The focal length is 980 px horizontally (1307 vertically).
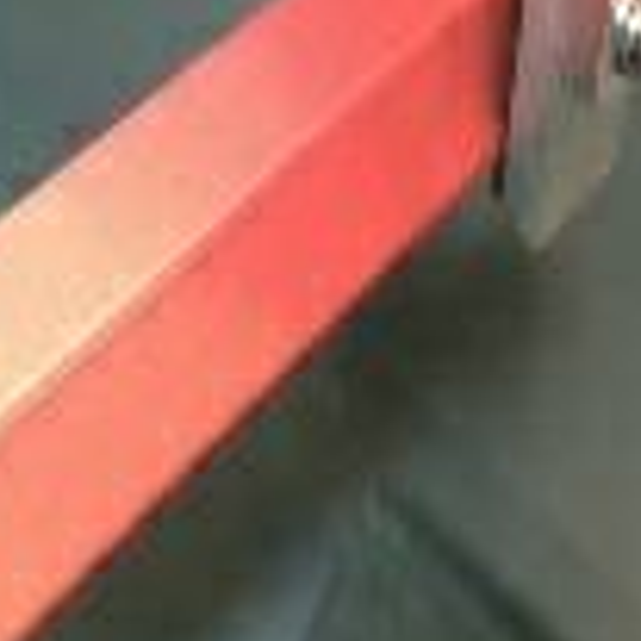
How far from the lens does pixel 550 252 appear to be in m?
0.17

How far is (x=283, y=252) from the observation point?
0.13 m

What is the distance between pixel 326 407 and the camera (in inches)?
6.33

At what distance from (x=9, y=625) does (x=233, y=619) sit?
0.123ft

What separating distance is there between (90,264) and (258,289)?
2.1cm

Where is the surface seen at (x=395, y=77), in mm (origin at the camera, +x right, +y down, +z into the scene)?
(10, -25, 131)

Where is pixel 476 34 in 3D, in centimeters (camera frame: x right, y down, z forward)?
(2.3, -3.1, 13.8)

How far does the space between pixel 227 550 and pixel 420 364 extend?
1.56 inches

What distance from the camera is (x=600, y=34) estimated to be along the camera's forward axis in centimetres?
12.6

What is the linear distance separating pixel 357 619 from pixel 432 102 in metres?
0.06

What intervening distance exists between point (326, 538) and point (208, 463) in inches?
0.84

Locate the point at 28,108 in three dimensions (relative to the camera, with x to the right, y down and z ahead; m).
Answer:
(-0.056, -0.031, 0.192)

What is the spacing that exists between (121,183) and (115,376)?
0.02m

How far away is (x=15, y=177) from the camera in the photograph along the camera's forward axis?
18.4cm

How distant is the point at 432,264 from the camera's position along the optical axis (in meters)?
0.17

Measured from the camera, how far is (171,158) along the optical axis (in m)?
0.12

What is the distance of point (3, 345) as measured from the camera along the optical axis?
11.1 centimetres

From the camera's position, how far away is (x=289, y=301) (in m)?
0.13
